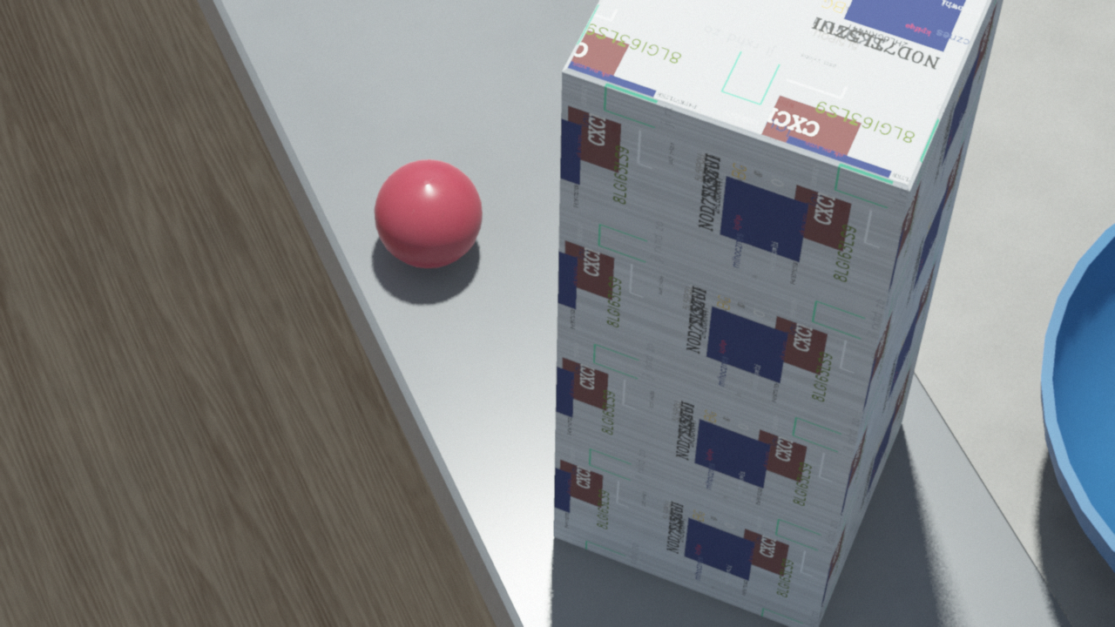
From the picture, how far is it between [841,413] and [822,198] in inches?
3.19

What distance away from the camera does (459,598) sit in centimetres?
168.8

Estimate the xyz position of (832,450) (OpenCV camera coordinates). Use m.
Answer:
(0.065, 0.032, 0.632)

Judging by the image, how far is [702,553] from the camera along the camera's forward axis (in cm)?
70.2

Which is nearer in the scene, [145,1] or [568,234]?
[568,234]

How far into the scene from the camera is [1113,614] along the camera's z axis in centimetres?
71.9

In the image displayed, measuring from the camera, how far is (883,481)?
2.430 feet

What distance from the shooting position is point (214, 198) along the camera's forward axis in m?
1.848

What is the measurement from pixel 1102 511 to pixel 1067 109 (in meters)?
0.148

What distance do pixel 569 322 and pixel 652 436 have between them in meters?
0.045

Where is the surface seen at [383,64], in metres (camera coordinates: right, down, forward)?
(-0.053, -0.076, 0.815)

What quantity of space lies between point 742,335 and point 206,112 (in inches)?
51.98

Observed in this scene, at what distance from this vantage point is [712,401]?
0.637m

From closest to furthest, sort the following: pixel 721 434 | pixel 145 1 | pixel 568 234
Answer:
1. pixel 568 234
2. pixel 721 434
3. pixel 145 1

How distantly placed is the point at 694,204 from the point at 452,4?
0.273m

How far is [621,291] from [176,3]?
137.5 centimetres

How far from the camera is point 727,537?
2.261 ft

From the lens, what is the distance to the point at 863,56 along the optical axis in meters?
0.555

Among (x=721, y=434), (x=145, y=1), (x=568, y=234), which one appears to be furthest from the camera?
(x=145, y=1)

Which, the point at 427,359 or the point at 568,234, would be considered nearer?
the point at 568,234

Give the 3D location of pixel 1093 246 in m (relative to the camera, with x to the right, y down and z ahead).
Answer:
(0.145, -0.018, 0.724)

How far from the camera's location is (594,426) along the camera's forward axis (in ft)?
2.197
